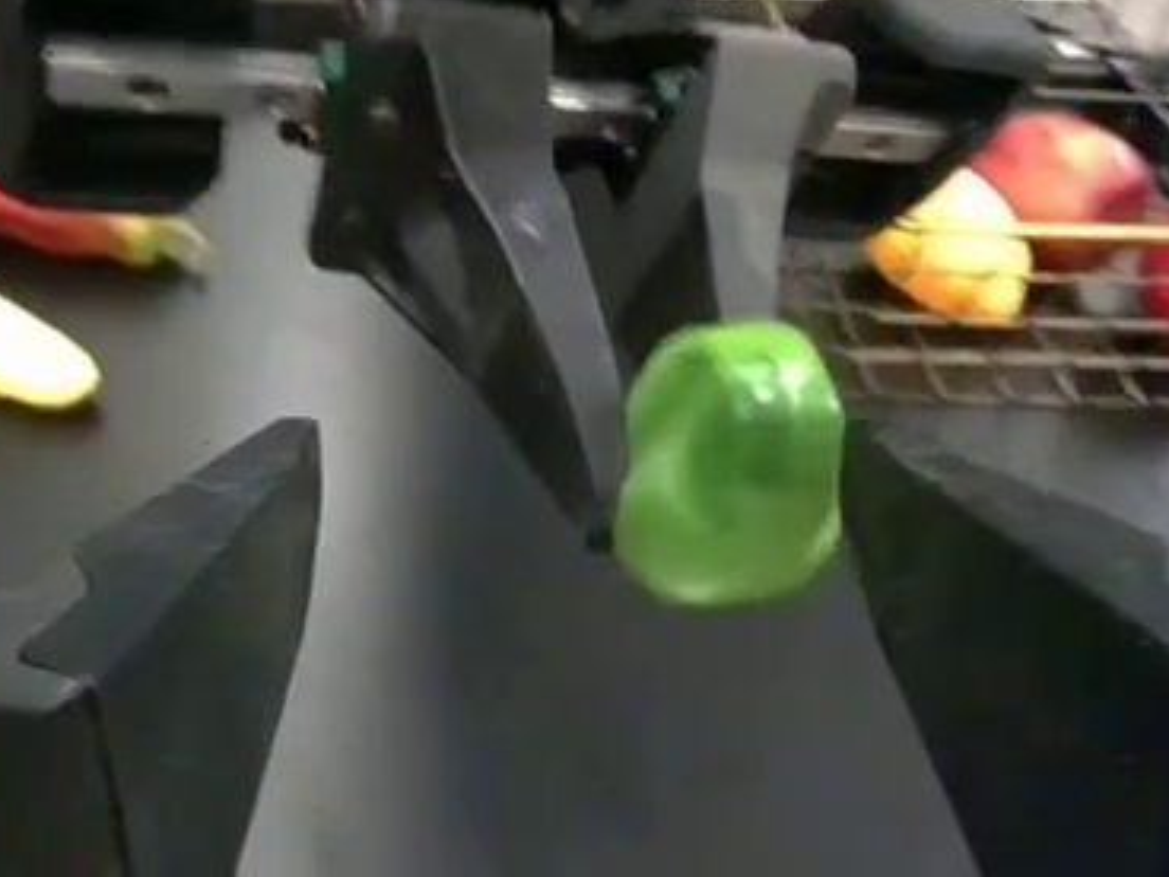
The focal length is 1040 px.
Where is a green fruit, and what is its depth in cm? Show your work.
Location: (738, 421)
Edge pixels: (724, 606), (733, 327)
Apparent size = sqrt((733 - 724)^2 + (606 - 327)^2) = 279 px
Actual size: about 3.4 cm
Distance = focal length * actual size / apparent size = 1040 * 3.4 / 279 = 12.7 cm
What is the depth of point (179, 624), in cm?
7.0
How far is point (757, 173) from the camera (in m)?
0.167
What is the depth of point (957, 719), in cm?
8.5
